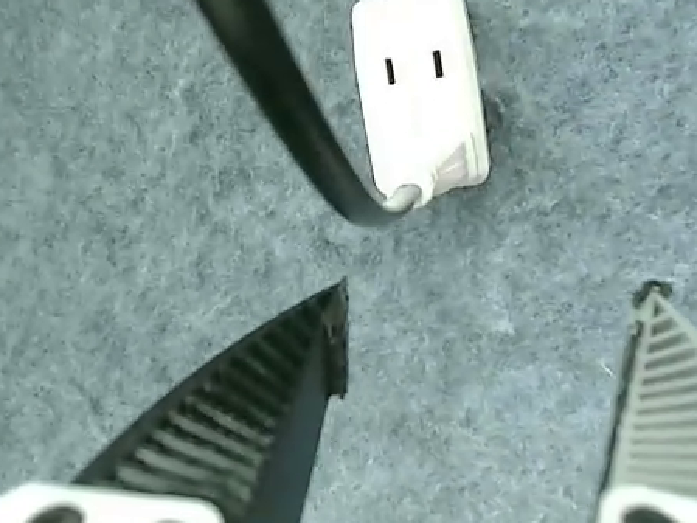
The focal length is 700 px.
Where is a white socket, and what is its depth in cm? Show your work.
Position in the image: (416, 93)
Opposite edges: (358, 91), (475, 74)
Apparent span = sqrt((475 - 358)**2 + (91 - 74)**2) = 118 px
Physical span ~ 2.9 cm
Distance from the camera = focal length * physical span / apparent span = 700 * 2.9 / 118 = 17.2 cm
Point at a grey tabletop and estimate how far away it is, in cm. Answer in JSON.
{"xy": [685, 8], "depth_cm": 17.7}
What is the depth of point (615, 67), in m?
0.18
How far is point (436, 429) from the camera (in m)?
0.21
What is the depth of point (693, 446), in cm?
8.4
